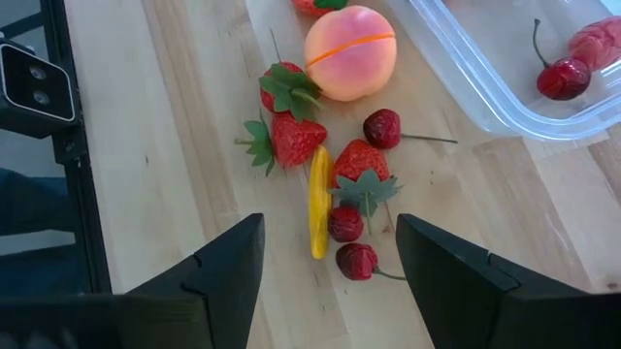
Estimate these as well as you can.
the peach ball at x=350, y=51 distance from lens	16.4 centimetres
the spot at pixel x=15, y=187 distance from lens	22.8 centimetres
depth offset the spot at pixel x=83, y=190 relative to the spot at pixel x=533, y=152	3.7 centimetres
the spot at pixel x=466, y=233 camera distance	18.1 centimetres
